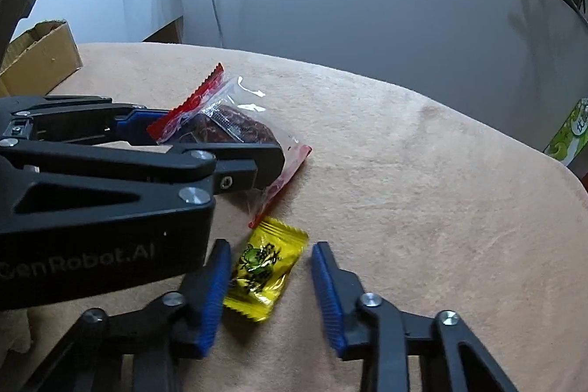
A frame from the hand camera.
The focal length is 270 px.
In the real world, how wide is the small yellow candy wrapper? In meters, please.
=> 0.024 m
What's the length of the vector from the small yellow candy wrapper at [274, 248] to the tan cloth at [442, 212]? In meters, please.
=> 0.102 m
